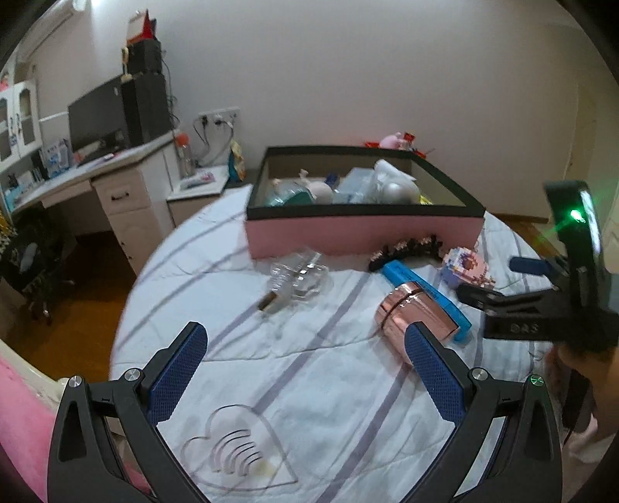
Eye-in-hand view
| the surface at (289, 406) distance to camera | 12.9 cm. |
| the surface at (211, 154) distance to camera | 125.7 cm. |
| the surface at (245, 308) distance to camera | 19.2 cm. |
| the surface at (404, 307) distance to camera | 14.9 cm. |
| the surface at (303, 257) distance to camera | 22.9 cm. |
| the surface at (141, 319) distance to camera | 17.5 cm. |
